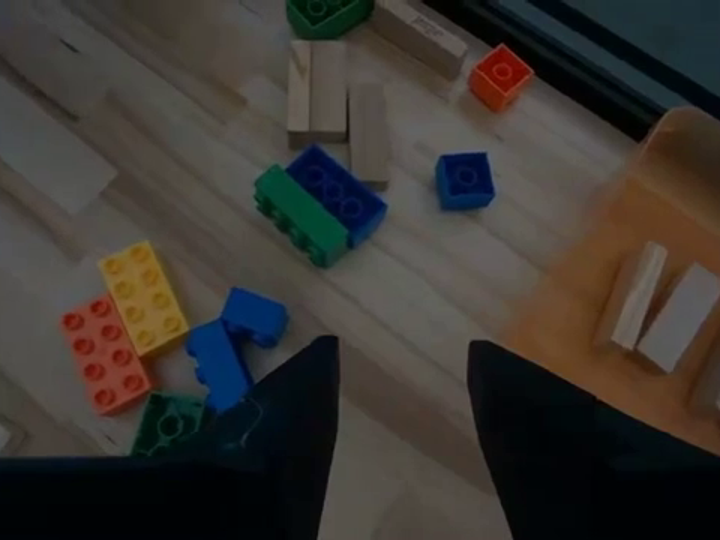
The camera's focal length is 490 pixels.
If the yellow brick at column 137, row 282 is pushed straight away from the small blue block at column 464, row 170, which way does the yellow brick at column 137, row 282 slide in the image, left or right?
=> left
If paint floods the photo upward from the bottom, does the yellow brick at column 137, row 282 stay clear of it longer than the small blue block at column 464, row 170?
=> no
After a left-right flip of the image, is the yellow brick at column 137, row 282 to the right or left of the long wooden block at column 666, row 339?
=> right
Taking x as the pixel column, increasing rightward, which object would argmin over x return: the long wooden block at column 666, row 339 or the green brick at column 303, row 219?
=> the green brick
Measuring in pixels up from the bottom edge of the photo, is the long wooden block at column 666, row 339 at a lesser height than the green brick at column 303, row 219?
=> yes
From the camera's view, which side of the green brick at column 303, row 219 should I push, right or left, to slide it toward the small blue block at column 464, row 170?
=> left
